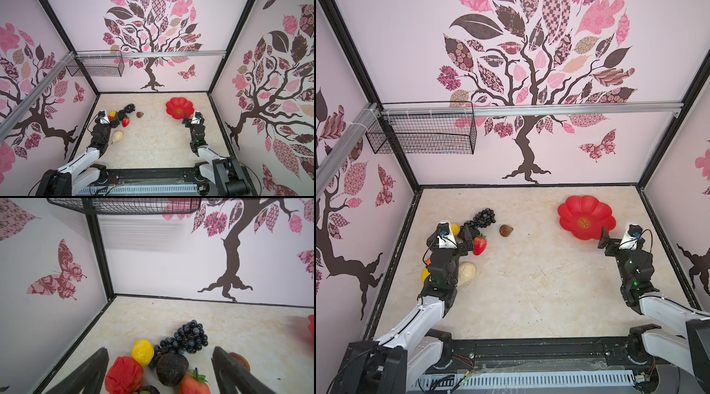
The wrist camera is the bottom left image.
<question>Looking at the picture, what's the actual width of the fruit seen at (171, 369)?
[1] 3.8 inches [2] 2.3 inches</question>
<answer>[2]</answer>
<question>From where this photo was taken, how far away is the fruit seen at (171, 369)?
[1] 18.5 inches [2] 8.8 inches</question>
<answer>[2]</answer>
